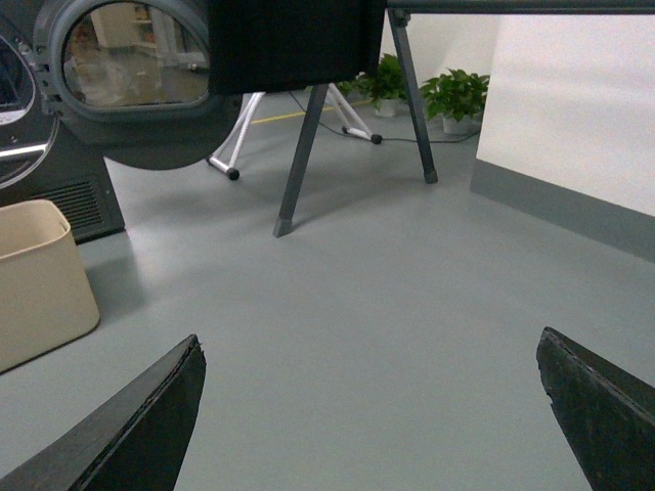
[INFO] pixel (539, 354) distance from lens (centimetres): 10.0
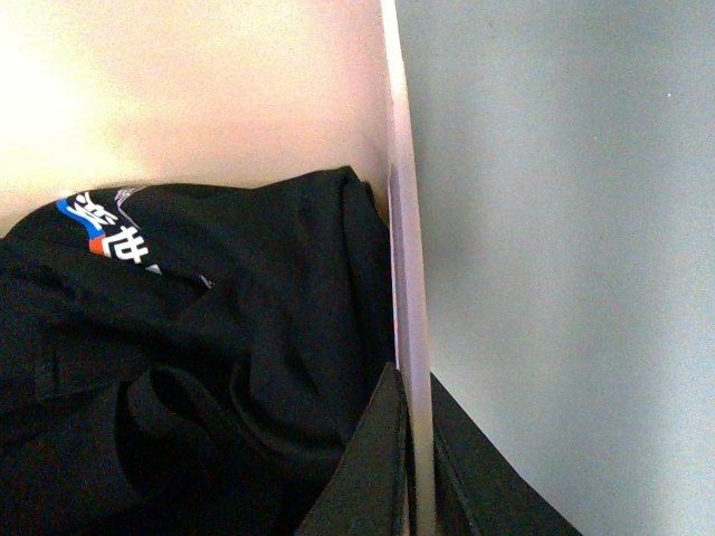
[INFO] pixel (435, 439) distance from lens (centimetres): 7.6
